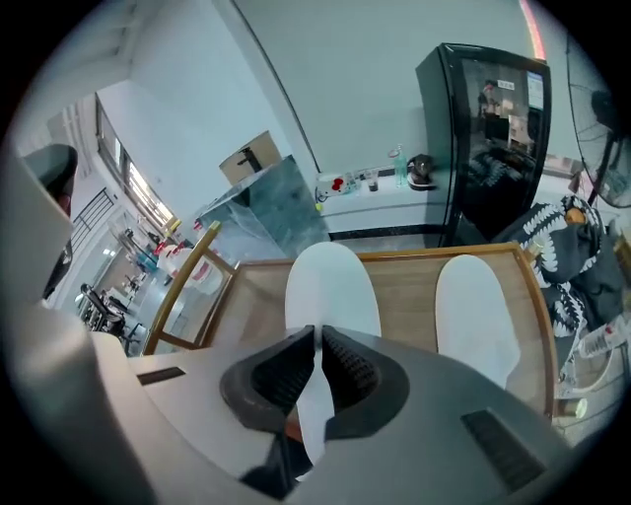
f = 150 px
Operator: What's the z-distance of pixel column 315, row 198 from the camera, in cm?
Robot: 109.5 centimetres.
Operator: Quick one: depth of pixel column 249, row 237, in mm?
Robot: 730 millimetres.
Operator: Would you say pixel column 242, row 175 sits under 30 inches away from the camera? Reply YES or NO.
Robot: NO.
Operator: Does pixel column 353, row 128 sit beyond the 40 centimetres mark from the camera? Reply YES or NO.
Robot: YES.
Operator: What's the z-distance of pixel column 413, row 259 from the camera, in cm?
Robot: 22.2 centimetres.
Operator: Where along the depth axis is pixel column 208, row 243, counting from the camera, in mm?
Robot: 344 millimetres.
